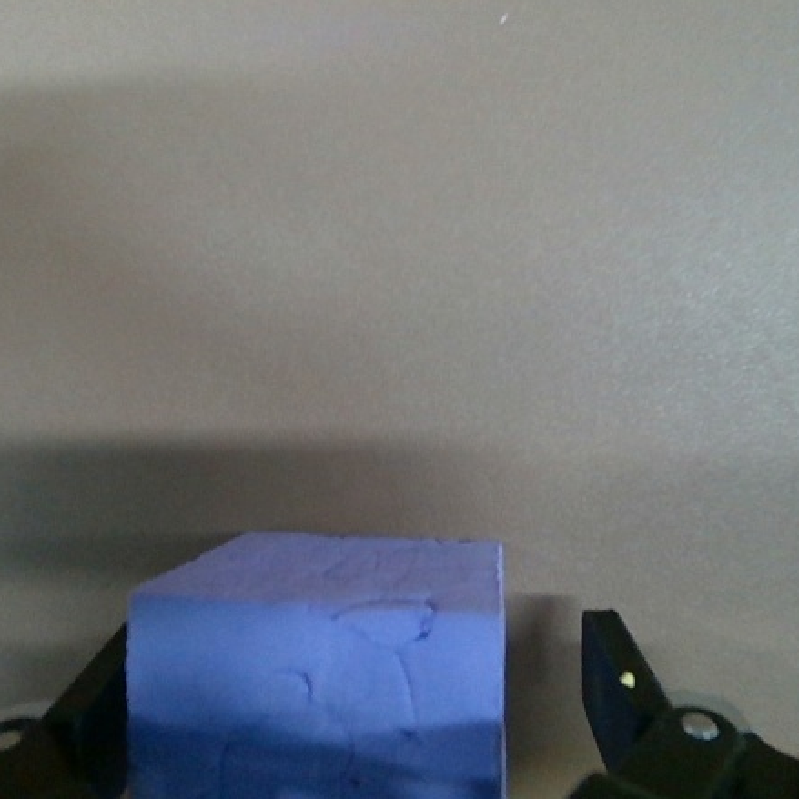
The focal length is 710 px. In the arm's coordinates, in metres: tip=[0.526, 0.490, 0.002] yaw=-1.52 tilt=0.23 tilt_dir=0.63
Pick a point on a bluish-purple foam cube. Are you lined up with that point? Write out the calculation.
Bluish-purple foam cube: pixel (306, 667)
Going straight down, the gripper lands at: (376, 621)
Gap right in the picture ≈ 0.002 m
Gap up in the picture ≈ 0.011 m, after correcting for the viewing angle (in raw pixels, the point is below the landing spot)
Picture right, in the arm's axes = (cos(yaw), sin(yaw)) = (cos(-1.52), sin(-1.52)) = (0.051, -0.999)
Picture up, in the arm's axes = (-sin(yaw), cos(yaw)) = (0.999, 0.051)
Move = gap right · picture right + gap up · picture up = 0.002 · (0.051, -0.999) + 0.011 · (0.999, 0.051) = (0.011, -0.001) m
New position = tip + move = (0.526, 0.490) + (0.011, -0.001) = (0.537, 0.489) m
Length of the move = √(0.011² + (-0.001)²) = 0.011 m
Lined up (within 0.02 m)? 0.011 < 0.02, so yes
